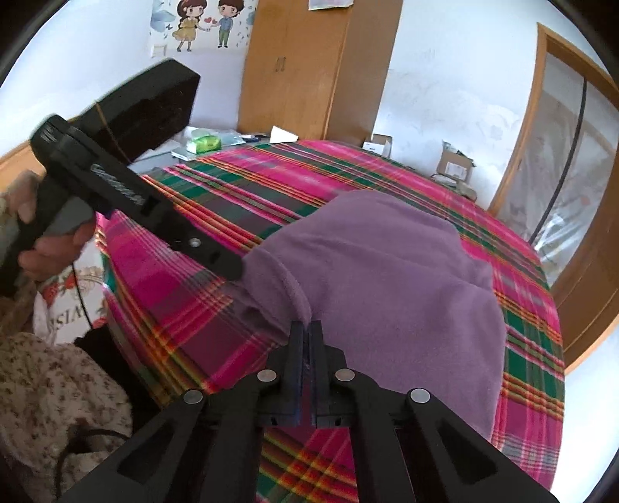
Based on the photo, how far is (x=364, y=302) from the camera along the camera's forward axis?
0.536 ft

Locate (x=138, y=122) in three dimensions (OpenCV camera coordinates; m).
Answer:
(-0.095, -0.081, 0.092)

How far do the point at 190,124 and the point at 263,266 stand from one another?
1.655 m

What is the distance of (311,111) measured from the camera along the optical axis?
1.104 metres

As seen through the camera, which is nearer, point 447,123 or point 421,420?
point 421,420

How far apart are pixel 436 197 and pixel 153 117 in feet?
1.812

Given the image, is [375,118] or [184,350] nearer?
[184,350]

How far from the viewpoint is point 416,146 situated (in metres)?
1.327

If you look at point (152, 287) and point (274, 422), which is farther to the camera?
point (152, 287)

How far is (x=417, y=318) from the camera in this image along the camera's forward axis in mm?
160

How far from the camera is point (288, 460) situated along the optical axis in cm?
10.3

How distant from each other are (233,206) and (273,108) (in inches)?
51.26

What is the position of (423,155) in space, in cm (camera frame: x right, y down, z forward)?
(76.0, -72.1, 132.0)

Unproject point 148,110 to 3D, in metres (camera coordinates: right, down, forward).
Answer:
(-0.088, -0.086, 0.090)

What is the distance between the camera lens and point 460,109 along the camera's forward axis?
100.6cm

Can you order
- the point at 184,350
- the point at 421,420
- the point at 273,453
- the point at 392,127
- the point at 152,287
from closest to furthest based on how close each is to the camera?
1. the point at 421,420
2. the point at 273,453
3. the point at 184,350
4. the point at 152,287
5. the point at 392,127

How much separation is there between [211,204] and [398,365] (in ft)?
0.925

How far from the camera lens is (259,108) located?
1305 millimetres

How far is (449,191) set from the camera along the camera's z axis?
1.848ft

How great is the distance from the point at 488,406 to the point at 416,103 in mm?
1675

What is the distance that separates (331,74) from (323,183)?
971 millimetres

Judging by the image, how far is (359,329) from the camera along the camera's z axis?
15.0 cm

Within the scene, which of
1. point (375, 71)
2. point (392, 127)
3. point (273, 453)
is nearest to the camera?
point (273, 453)
